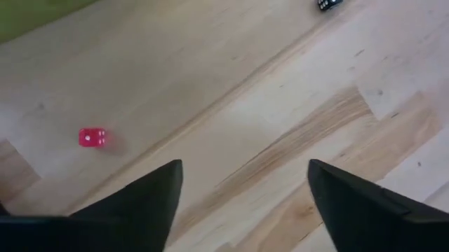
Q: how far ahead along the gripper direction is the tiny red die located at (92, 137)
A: Roughly 2.0 inches.
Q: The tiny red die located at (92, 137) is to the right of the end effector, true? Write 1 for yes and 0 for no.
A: 0
